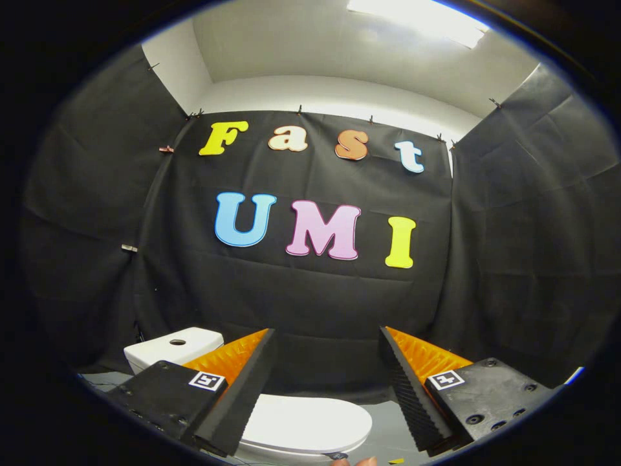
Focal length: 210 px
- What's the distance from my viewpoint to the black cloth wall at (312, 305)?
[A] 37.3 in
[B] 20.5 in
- [A]
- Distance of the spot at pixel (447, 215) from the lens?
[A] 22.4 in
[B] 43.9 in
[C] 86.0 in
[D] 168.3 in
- [B]
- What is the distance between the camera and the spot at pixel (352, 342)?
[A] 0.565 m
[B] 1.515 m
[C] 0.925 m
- [C]
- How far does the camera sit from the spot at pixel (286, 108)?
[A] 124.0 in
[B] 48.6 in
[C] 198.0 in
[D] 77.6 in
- [B]
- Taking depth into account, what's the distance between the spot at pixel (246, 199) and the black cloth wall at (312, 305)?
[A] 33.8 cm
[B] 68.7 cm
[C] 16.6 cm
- [B]
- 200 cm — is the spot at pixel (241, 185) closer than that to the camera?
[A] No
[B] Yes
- [B]
